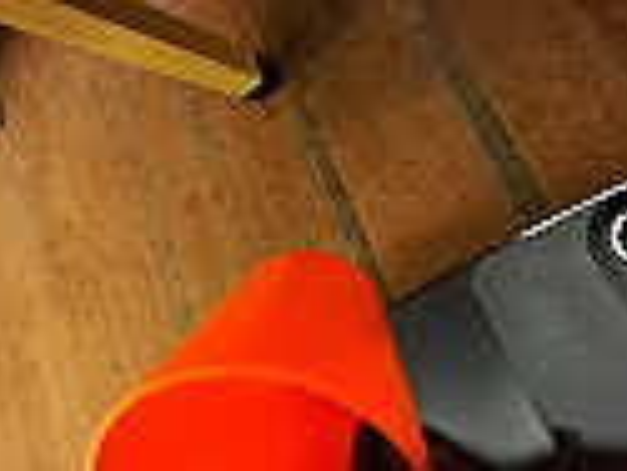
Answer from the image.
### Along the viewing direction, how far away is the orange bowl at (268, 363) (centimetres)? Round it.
about 11 centimetres

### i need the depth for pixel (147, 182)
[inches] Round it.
about 56 inches

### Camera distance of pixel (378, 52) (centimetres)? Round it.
about 89 centimetres

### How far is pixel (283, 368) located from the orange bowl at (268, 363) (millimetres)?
about 4 millimetres

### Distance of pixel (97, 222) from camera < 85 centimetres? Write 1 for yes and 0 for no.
0

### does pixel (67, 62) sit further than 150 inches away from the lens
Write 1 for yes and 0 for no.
0

